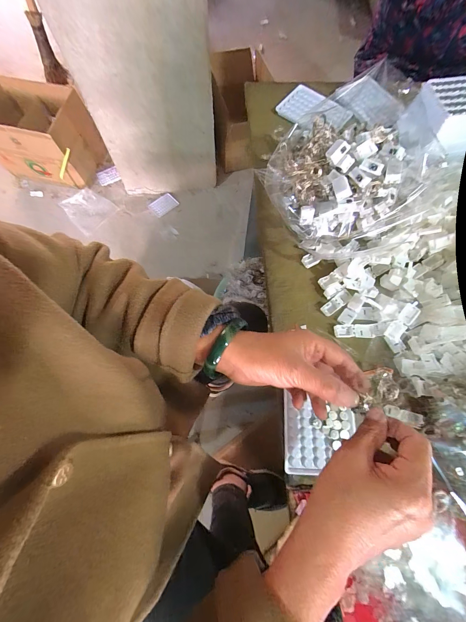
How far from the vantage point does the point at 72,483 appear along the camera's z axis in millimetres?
177

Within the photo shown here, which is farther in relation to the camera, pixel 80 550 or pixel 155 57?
pixel 155 57

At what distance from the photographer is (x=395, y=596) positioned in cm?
27.8

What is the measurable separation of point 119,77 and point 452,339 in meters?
1.077

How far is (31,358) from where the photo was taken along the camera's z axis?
0.173 m

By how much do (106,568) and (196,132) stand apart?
1.223 meters

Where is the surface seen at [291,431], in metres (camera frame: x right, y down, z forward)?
(0.077, 0.158, 0.341)

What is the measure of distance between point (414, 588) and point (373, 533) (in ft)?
0.611

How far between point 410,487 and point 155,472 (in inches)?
7.80

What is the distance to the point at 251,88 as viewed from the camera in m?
0.513

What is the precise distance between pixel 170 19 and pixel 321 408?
1001mm

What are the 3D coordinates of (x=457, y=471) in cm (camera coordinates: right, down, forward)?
(26.2, 18.7, 30.4)

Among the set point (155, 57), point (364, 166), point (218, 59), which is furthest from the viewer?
point (218, 59)

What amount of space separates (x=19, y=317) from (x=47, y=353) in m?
0.030

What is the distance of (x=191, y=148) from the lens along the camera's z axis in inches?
43.05

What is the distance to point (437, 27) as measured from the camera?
24.25 inches

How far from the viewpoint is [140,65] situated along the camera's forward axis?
29.44 inches

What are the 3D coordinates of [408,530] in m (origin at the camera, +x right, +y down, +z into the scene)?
(0.125, 0.156, 0.185)

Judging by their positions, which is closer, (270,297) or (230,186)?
(270,297)

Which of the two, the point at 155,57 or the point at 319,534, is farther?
the point at 155,57

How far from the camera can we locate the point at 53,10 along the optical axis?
65.5 centimetres

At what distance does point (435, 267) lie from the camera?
0.404 m

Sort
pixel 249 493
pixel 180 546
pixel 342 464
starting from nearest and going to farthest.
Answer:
pixel 342 464
pixel 180 546
pixel 249 493
